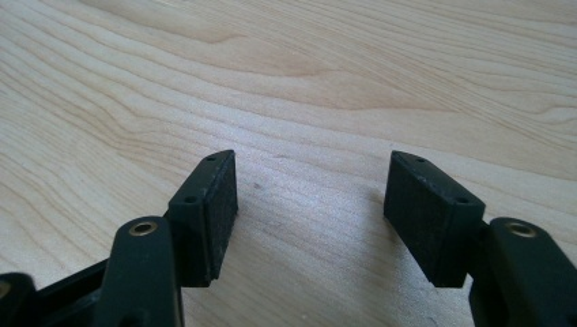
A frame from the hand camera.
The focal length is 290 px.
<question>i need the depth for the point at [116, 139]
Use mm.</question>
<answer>The point at [116, 139] sits about 121 millimeters away.</answer>
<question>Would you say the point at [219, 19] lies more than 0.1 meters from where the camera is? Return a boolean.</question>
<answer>True</answer>
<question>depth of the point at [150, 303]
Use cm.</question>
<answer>It's 4.4 centimeters away.</answer>
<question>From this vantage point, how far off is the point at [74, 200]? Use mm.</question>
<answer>Its depth is about 108 millimeters.</answer>
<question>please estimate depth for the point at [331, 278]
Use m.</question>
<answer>The point at [331, 278] sits about 0.095 meters away.</answer>
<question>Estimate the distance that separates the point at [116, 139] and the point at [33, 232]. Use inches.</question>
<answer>Approximately 1.7 inches.</answer>
